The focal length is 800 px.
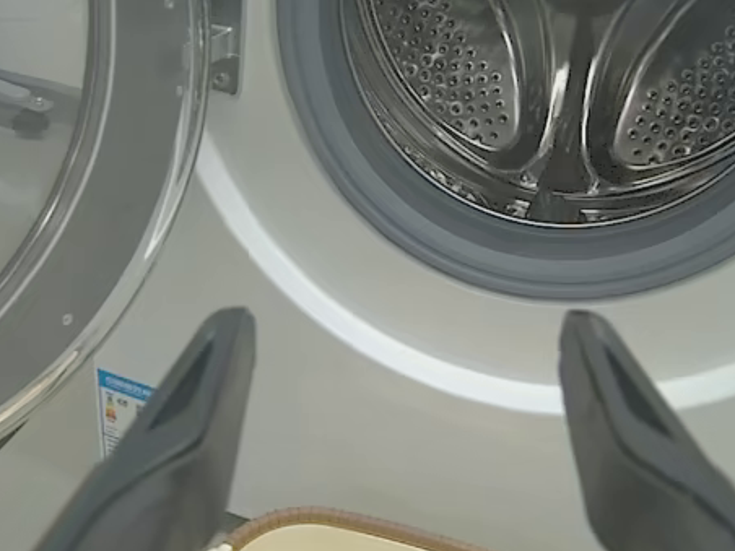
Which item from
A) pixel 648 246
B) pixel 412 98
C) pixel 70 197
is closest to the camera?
pixel 70 197

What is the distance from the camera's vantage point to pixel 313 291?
0.56 meters

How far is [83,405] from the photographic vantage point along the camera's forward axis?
30.86 inches

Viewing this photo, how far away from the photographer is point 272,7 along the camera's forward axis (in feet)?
1.54

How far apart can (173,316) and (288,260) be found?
102mm

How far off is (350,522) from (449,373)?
0.396ft

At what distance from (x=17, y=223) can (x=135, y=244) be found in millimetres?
59

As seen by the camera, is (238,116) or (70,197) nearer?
(70,197)

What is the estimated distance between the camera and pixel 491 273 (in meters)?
0.52

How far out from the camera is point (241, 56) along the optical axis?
0.49 metres

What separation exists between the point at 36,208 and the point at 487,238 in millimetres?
271

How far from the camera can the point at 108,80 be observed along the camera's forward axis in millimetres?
378

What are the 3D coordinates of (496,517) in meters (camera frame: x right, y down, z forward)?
(0.094, 0.176, 0.596)

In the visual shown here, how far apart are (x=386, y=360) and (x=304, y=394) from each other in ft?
0.24

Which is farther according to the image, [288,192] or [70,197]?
[288,192]

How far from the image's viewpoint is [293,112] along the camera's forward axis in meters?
0.50

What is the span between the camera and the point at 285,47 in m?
0.48

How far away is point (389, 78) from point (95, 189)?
0.743ft

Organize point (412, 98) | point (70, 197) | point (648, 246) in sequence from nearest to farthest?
1. point (70, 197)
2. point (648, 246)
3. point (412, 98)

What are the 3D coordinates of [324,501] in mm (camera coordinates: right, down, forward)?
(-34, 176, 644)

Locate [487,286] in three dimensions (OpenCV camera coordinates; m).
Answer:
(0.078, 0.008, 0.526)

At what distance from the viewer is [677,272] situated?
0.47 metres
